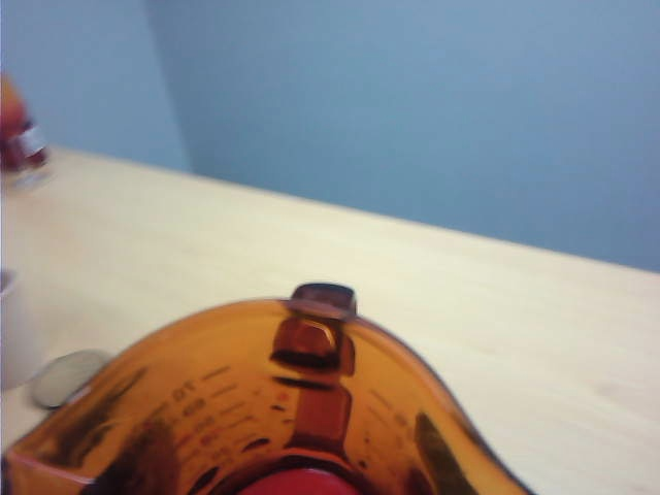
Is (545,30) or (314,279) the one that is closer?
(314,279)

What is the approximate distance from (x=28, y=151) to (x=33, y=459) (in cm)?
103.1

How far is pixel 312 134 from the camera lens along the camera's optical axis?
200.1cm

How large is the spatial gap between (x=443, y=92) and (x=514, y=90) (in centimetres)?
22.8

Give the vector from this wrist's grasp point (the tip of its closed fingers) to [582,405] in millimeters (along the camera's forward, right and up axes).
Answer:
(268, 199, -86)

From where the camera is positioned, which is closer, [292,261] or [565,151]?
[292,261]

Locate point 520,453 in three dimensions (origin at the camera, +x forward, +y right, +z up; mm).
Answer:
(335, 131, -147)

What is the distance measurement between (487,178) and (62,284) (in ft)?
4.723

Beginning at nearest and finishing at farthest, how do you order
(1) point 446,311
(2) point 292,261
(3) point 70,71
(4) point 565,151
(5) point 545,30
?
1. (1) point 446,311
2. (2) point 292,261
3. (5) point 545,30
4. (4) point 565,151
5. (3) point 70,71

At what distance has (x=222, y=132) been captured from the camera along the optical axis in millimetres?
2346

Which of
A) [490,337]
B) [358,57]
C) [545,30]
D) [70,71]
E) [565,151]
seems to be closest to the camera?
[490,337]

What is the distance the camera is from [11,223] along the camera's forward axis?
740 mm

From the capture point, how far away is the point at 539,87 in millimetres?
1437

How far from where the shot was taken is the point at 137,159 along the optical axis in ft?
7.847

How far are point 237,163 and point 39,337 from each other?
1.981 metres

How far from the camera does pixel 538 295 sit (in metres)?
0.484

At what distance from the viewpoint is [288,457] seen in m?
0.100

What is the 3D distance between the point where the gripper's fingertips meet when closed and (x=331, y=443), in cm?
0.9

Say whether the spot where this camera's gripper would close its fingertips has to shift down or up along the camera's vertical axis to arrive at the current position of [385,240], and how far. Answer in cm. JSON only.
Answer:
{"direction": "up", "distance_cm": 4.4}

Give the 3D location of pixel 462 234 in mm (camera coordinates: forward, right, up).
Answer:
(602, 162, 15)

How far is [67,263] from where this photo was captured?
0.618 metres

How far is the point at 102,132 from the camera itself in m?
2.194

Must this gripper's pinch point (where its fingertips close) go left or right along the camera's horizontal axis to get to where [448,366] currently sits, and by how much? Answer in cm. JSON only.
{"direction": "right", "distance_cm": 10.7}

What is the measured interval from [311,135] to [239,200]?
132.0 cm

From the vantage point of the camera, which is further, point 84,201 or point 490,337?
point 84,201

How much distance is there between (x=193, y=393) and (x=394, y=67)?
1709 mm

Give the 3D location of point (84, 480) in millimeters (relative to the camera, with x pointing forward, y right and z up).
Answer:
(66, -35, -33)
